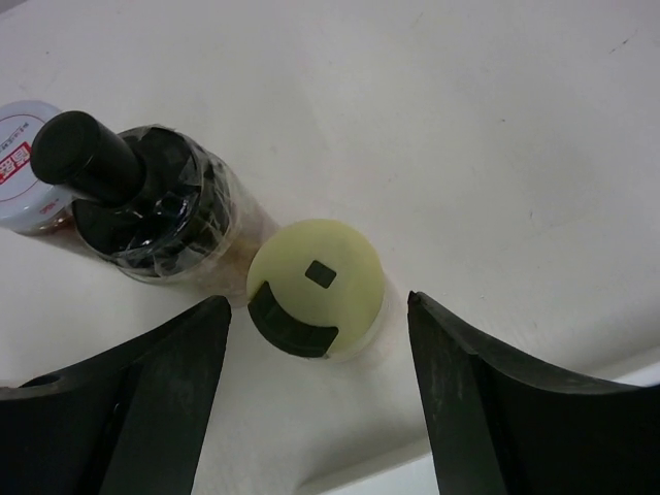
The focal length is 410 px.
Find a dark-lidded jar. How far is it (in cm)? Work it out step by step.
Position in the image: (161, 208)
Edge pixels: (120, 269), (175, 132)
Span in the image = sqrt((175 - 120)**2 + (269 - 132)**2) = 148 px
Real span ~ 5.6 cm
Distance = focal length * real span / span in the image = 410 * 5.6 / 148 = 15.5 cm
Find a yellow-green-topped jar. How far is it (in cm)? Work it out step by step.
Position in the image: (315, 277)
Edge pixels: (248, 289), (385, 289)
Span in the image = 385 - 248 = 137 px
Real span ~ 4.5 cm
Distance = focal length * real span / span in the image = 410 * 4.5 / 137 = 13.5 cm
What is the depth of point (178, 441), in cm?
10.2
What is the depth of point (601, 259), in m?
0.224
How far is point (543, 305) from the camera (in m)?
0.221
